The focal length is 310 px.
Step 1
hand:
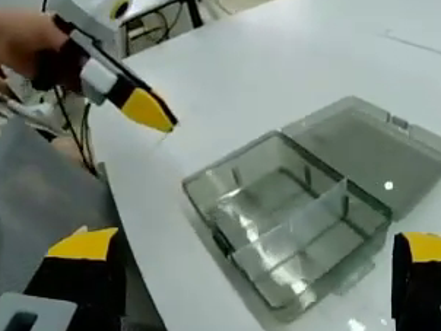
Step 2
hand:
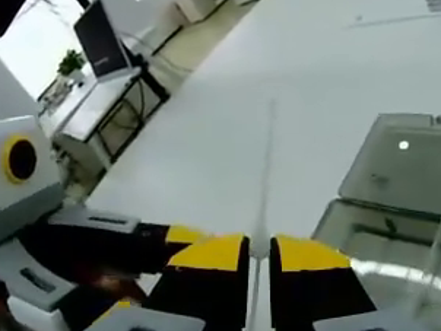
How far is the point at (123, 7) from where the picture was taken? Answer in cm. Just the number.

444.0

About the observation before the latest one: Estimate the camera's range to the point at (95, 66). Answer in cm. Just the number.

25.3

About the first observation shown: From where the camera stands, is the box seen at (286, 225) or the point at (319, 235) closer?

box seen at (286, 225)

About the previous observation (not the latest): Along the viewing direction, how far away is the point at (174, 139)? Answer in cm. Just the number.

45.1

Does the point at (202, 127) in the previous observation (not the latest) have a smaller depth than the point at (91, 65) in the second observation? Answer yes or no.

yes

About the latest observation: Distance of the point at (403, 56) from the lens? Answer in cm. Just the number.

37.7

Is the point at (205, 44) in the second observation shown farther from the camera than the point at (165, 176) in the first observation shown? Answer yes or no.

yes

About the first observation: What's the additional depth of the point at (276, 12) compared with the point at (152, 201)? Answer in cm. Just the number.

44.3

